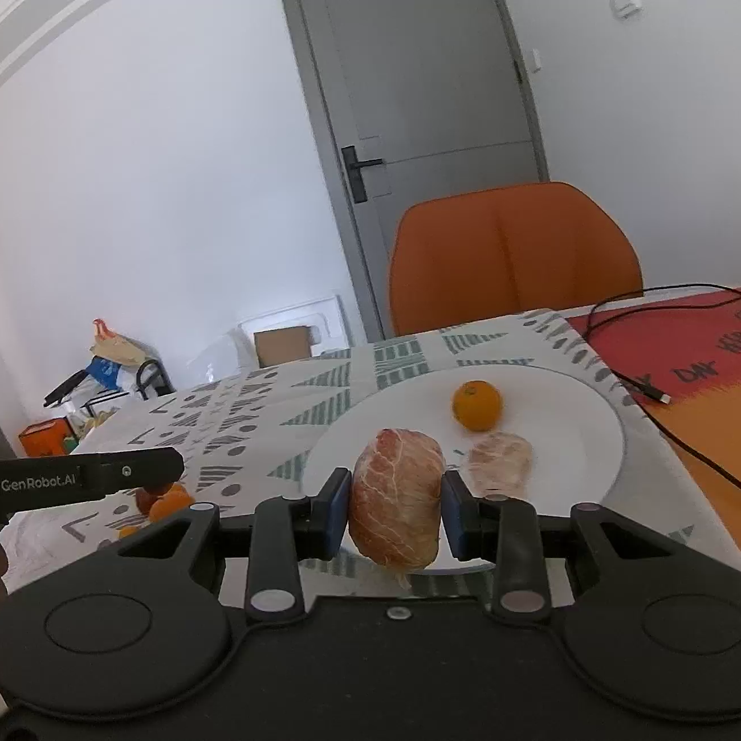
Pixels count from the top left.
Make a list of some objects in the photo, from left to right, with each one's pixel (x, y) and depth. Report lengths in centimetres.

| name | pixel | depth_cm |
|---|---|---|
| orange box | [46, 438] | 178.0 |
| orange fruit | [178, 499] | 28.0 |
| cardboard box | [277, 346] | 174.3 |
| gray door | [424, 99] | 139.4 |
| orange chair | [473, 256] | 74.8 |
| orange fruit | [477, 405] | 30.6 |
| white plate | [576, 436] | 26.1 |

